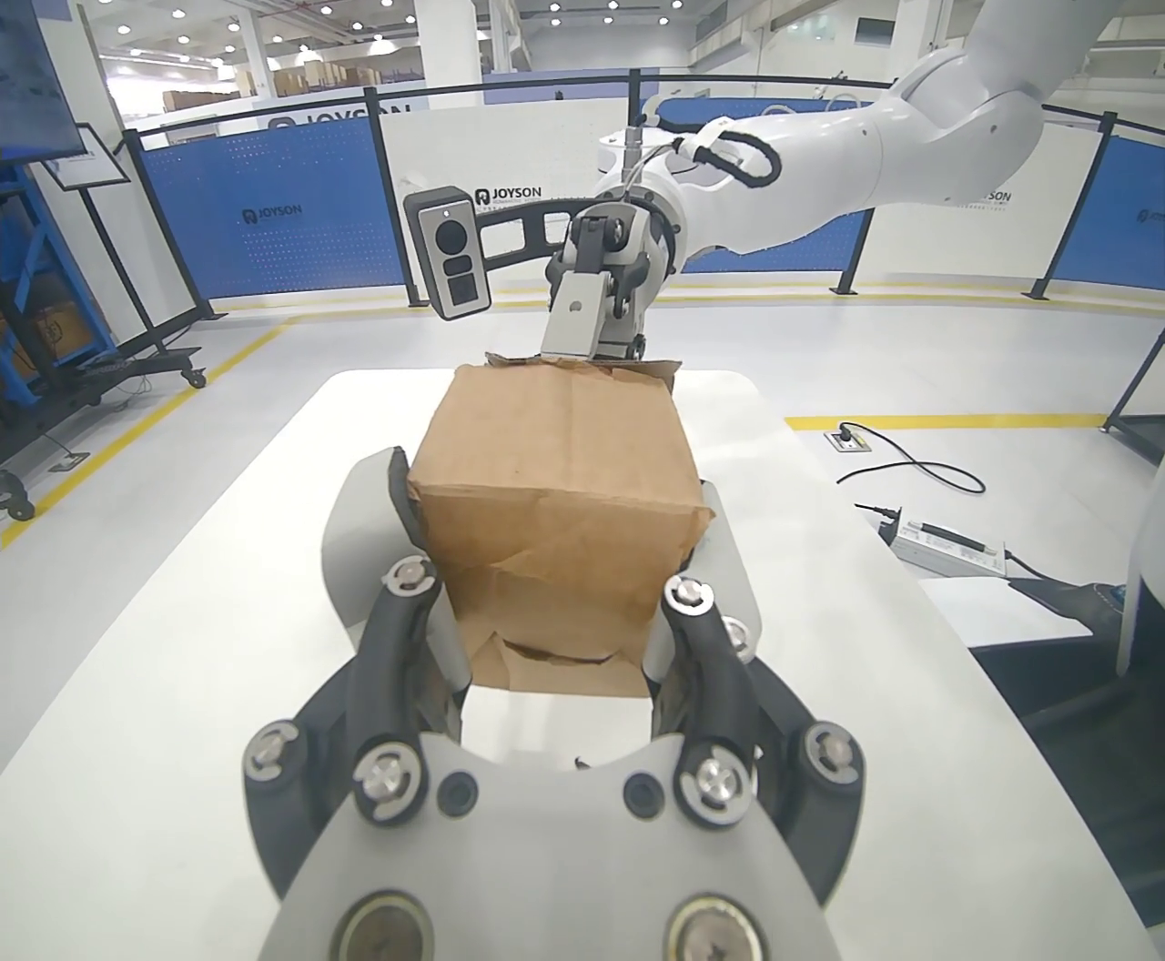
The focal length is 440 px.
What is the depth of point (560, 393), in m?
0.12
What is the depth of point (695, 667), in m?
0.08
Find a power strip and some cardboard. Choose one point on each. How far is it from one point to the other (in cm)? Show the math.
Power strip: at (936, 549), depth ≈ 101.9 cm
Cardboard: at (556, 481), depth ≈ 9.7 cm
Gap across the image ≈ 93.8 cm
Depth gap = 101.9 − 9.7 = 92.2 cm
Total distance = √(gap across the image² + depth gap²) = √(93.8² + 92.2²) = 131.5 cm
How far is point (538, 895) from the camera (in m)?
0.05
